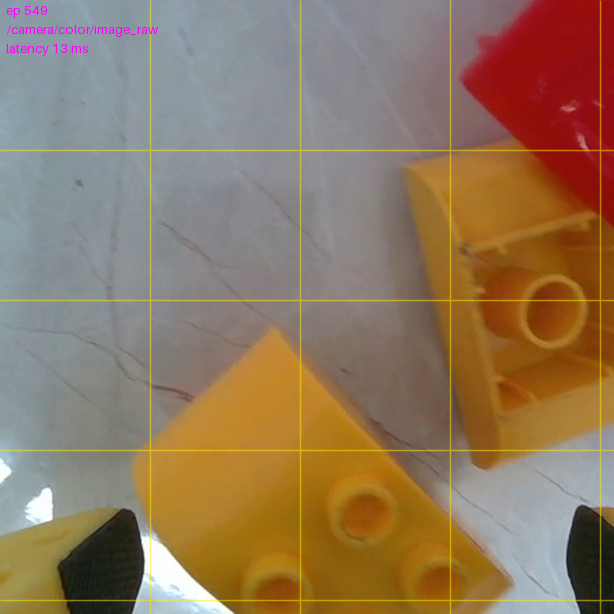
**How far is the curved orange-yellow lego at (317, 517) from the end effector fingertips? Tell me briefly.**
0.5 inches from the fingertips.

